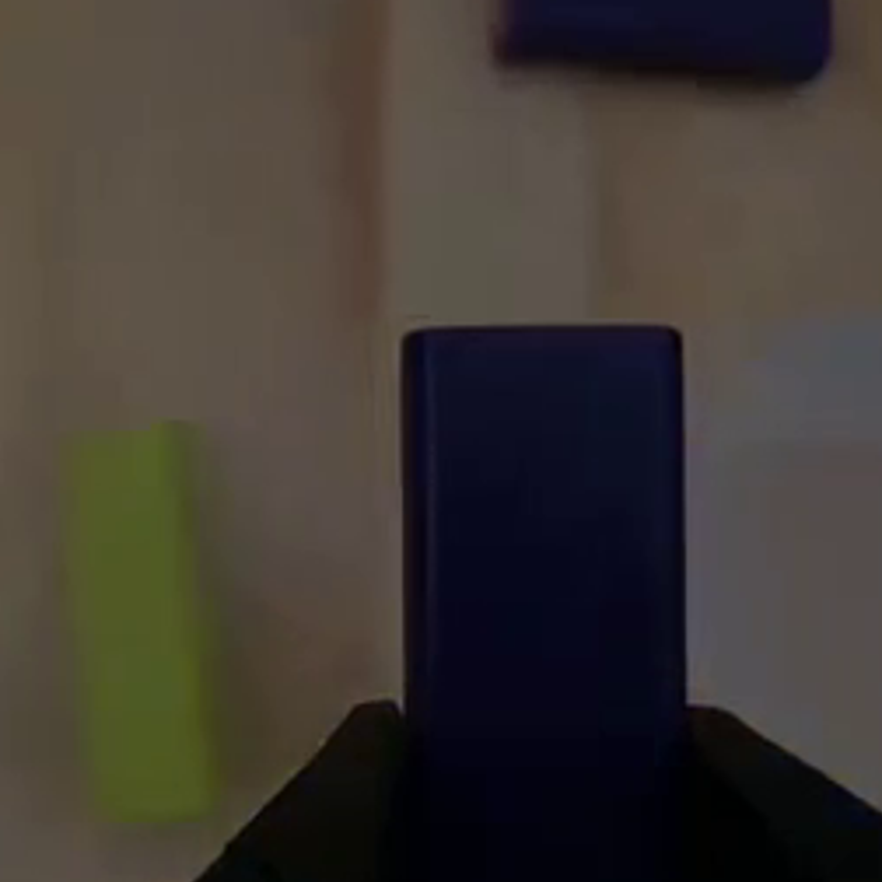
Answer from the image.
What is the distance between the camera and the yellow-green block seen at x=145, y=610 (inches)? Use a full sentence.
The estimated depth of the yellow-green block seen at x=145, y=610 from the camera is 8.6 inches.

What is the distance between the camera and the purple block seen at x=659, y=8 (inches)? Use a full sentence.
The estimated depth of the purple block seen at x=659, y=8 from the camera is 9.9 inches.

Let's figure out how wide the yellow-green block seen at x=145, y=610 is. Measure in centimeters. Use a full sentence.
A gripper closing on the yellow-green block seen at x=145, y=610 needs an opening of about 2.5 centimeters.

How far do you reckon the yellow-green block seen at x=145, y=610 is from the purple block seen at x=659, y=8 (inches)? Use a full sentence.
The distance separating the yellow-green block seen at x=145, y=610 and the purple block seen at x=659, y=8 is roughly 6.8 inches.

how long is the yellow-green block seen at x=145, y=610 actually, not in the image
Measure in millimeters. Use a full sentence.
Tip to tip, the yellow-green block seen at x=145, y=610 measures about 76 millimeters.

